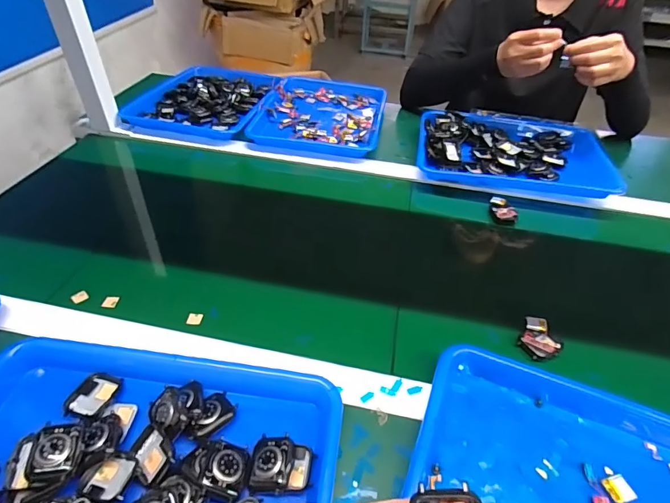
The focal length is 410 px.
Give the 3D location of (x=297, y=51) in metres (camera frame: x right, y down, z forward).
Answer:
(-0.164, -0.885, 1.828)

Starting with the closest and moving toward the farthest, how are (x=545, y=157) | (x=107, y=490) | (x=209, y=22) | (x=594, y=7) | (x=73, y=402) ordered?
(x=107, y=490) < (x=73, y=402) < (x=545, y=157) < (x=594, y=7) < (x=209, y=22)

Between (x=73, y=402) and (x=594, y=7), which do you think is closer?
(x=73, y=402)

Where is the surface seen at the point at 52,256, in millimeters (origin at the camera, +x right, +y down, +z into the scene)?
(-547, 9, 801)

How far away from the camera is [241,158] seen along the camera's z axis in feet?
2.505

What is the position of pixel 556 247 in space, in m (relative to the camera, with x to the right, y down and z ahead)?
(0.877, -0.015, 1.639)

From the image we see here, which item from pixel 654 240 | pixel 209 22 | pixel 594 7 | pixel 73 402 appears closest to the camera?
pixel 73 402

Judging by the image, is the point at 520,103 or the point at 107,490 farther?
the point at 520,103

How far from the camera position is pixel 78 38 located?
0.674 m

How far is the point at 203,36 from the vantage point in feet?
5.928

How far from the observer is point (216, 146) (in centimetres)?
76.7

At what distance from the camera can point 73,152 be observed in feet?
2.477

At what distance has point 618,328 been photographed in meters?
1.437

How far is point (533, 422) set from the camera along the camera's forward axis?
39.5 centimetres

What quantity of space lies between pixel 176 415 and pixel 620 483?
0.387 meters

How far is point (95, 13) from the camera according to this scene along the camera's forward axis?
135.5cm

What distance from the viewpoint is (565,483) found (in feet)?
1.171

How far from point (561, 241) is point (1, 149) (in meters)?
1.950

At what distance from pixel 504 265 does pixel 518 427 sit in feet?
5.014

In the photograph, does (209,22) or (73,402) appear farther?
(209,22)

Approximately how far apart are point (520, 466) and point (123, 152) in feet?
2.706

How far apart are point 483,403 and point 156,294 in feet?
2.426

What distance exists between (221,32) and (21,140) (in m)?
0.899
